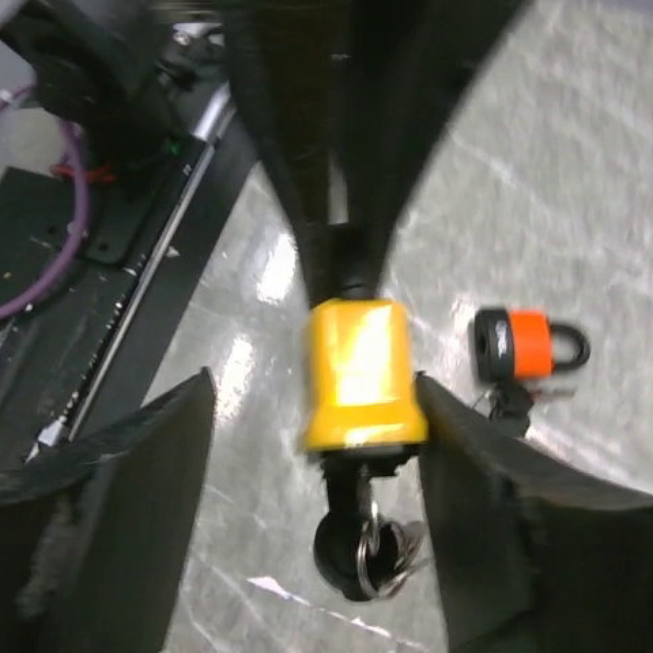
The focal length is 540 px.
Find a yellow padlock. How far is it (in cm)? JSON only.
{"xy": [366, 407], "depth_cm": 11.7}
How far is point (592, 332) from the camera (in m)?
0.36
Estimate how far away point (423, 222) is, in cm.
38.1
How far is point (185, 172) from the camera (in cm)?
39.5
